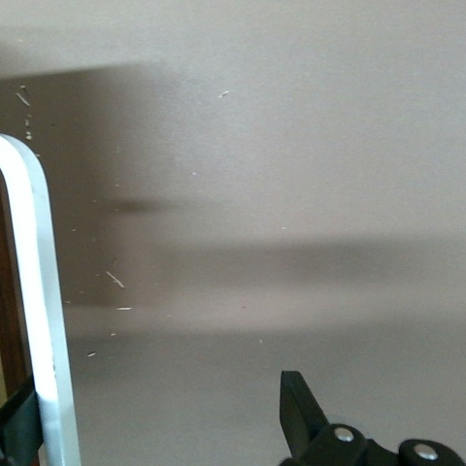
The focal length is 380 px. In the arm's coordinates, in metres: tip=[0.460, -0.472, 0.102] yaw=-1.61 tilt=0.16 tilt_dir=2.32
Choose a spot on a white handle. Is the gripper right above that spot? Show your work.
White handle: pixel (37, 292)
Spot straight below the gripper: (197, 292)
Error right in the picture ≈ -0.033 m
Error up in the picture ≈ 0.054 m
Picture right, in the arm's axes = (cos(yaw), sin(yaw)) = (cos(-1.61), sin(-1.61)) = (-0.039, -0.999)
Picture up, in the arm's axes = (-sin(yaw), cos(yaw)) = (0.999, -0.039)
Move = error right × picture right + error up × picture up = -0.033 × (-0.039, -0.999) + 0.054 × (0.999, -0.039) = (0.055, 0.031) m
Goal = tip + move = (0.460, -0.472) + (0.055, 0.031) = (0.515, -0.441) m
Distance to move = √(0.055² + 0.031²) = 0.063 m
Lined up (within 0.02 m)? 0.063 ≥ 0.02, so no
